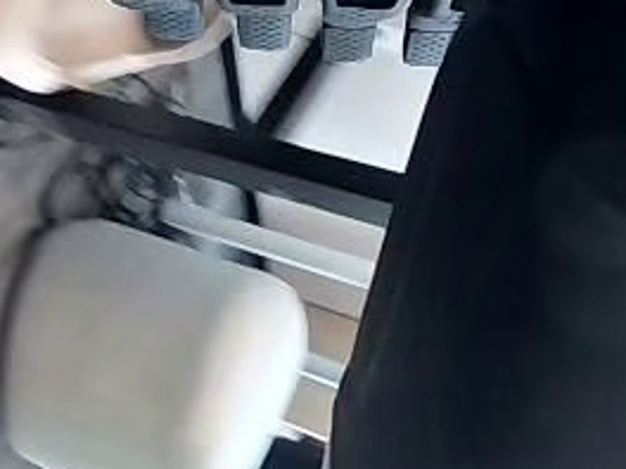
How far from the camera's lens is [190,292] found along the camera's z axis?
3.551 feet

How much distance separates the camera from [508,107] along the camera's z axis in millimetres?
58

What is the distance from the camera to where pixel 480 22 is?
0.200 ft

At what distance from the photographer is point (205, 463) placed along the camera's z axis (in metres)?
1.07

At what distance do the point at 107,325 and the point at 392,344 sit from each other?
1.08 meters

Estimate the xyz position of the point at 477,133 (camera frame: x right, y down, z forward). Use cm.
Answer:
(1.4, -0.9, 6.1)

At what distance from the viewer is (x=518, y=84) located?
0.06 metres

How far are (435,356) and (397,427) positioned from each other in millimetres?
10

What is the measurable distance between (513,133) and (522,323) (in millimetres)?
16

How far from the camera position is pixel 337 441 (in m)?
0.09

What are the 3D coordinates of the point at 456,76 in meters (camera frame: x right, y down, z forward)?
(0.013, -0.014, 0.063)

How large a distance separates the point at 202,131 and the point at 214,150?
0.072ft

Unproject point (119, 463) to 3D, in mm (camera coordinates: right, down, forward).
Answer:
(-293, 343, 1136)

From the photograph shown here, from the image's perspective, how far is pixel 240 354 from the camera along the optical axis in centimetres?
104.6

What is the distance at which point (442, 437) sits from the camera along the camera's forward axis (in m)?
0.07

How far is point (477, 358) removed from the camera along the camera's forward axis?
0.214 feet
